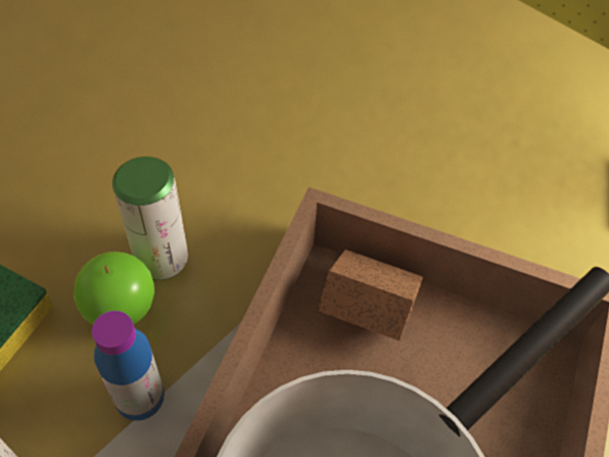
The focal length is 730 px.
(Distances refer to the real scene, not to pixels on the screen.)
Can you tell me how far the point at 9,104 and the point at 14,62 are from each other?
7.1cm

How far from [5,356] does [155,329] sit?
5.30 inches

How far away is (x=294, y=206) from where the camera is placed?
779 millimetres

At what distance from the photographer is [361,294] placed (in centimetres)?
64.8

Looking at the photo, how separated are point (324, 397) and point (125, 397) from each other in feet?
0.531

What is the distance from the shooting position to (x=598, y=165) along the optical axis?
2.707ft

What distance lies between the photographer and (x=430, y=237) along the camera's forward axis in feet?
2.201

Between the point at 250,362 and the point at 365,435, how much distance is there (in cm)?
11.6

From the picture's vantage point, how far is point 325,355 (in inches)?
26.80

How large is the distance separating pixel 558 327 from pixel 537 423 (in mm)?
137

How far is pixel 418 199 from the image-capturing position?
0.789 metres

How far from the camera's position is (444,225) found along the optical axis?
0.772m

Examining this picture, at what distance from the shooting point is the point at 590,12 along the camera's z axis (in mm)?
1942

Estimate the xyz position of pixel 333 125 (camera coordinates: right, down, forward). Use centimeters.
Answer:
(3.4, -12.0, 84.5)

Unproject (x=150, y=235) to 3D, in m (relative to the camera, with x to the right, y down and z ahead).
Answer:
(-0.138, 0.006, 0.653)

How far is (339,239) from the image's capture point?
72.5 cm

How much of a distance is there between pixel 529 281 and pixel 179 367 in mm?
327

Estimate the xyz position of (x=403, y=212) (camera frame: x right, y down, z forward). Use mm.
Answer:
(105, -17, 780)
